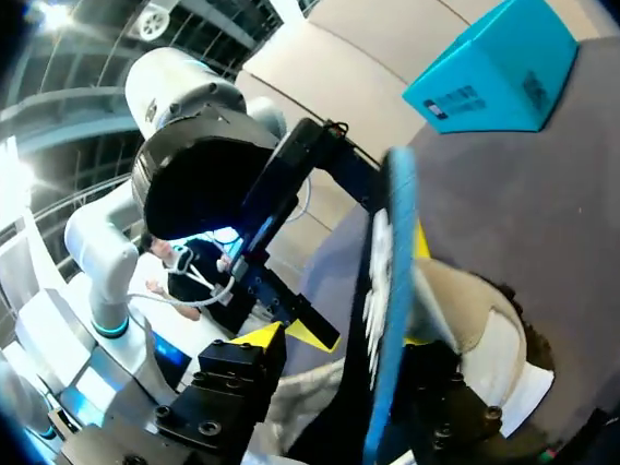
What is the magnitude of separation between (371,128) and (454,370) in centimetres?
158.9

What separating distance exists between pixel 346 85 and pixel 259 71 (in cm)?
62.4

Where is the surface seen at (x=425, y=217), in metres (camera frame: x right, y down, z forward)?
(0.179, -0.024, 0.327)

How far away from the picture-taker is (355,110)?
54.63 inches

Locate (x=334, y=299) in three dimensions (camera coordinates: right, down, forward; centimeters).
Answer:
(4.7, 13.1, 43.4)

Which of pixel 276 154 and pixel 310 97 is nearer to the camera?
pixel 276 154

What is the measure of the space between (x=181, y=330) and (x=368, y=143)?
106.27 inches

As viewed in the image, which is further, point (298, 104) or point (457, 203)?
point (298, 104)

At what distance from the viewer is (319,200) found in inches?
70.45

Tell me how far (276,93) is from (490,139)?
145.0 cm

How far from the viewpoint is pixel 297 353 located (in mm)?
413

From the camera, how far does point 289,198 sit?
0.144m

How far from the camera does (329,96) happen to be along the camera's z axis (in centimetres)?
136.5

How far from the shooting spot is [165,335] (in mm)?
2184

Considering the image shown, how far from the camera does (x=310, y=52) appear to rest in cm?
131.0

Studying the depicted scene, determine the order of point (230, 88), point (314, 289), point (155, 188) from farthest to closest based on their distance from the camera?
point (314, 289)
point (230, 88)
point (155, 188)

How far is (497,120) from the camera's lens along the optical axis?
0.229 metres

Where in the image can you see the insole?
(385, 332)
